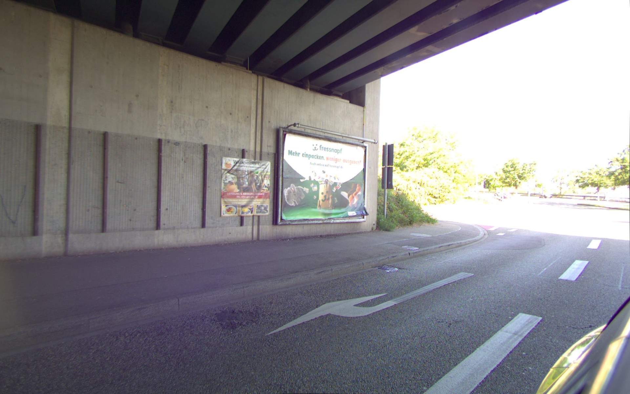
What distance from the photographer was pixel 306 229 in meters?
10.2

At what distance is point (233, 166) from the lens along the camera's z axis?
8.57 m

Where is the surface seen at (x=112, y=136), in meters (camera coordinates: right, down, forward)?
(-4.15, -1.14, 6.81)

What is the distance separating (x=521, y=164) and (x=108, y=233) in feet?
184

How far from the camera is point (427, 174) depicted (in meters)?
49.9

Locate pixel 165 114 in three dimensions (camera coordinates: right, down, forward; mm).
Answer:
(-3341, -1737, 7497)

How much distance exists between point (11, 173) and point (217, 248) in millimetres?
3976

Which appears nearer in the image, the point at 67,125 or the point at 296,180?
the point at 67,125

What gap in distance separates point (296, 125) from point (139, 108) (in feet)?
13.1

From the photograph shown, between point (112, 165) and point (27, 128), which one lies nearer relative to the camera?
point (27, 128)

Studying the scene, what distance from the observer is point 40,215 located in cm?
606

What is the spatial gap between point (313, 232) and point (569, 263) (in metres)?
6.59

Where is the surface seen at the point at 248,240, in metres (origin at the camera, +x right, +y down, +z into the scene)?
(-1.70, 1.24, 8.90)

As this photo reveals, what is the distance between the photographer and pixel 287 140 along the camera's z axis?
957 centimetres

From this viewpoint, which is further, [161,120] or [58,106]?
[161,120]

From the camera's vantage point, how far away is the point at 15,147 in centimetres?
585

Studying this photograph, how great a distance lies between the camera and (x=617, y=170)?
46.8 metres

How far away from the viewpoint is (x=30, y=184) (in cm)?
598

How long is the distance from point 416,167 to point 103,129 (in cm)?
5670

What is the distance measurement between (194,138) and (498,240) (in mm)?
10861

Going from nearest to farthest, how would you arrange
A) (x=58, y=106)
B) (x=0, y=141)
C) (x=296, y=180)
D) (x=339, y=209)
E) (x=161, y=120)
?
(x=0, y=141), (x=58, y=106), (x=161, y=120), (x=296, y=180), (x=339, y=209)

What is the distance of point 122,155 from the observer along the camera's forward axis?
273 inches

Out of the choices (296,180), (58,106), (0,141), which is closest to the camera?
(0,141)
